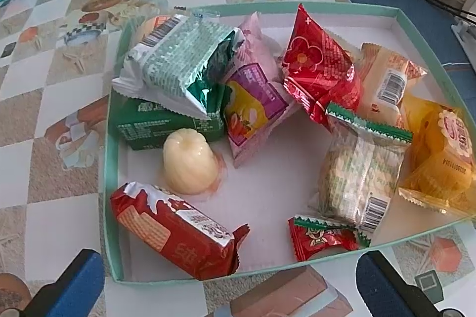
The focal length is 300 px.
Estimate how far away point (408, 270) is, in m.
0.174
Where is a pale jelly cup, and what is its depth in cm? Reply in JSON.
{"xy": [187, 163], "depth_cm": 17.9}
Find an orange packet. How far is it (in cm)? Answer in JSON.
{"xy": [445, 155], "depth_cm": 15.8}
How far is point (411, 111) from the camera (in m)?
0.204
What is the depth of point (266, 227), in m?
0.193
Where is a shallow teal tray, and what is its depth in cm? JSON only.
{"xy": [409, 50], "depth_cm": 26.8}
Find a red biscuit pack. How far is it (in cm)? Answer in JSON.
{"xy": [175, 229], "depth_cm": 15.1}
